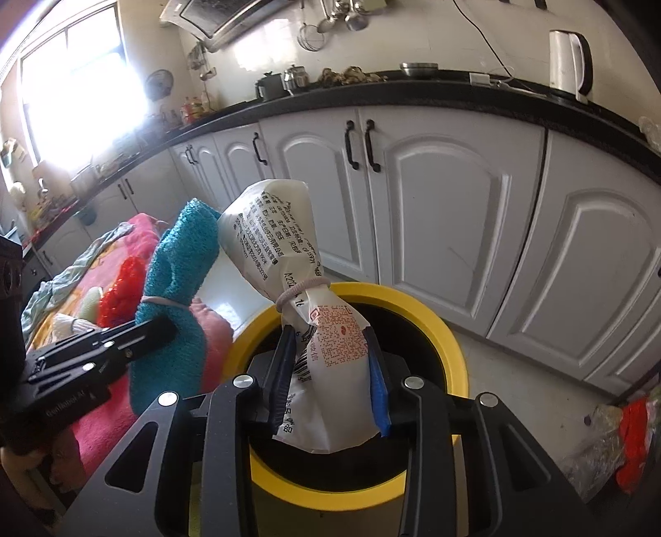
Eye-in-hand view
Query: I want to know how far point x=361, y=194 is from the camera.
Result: 64.0cm
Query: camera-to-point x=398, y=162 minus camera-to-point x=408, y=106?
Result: 10.5cm
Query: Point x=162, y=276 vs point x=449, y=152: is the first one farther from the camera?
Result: no
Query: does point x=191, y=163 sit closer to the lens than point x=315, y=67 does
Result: no
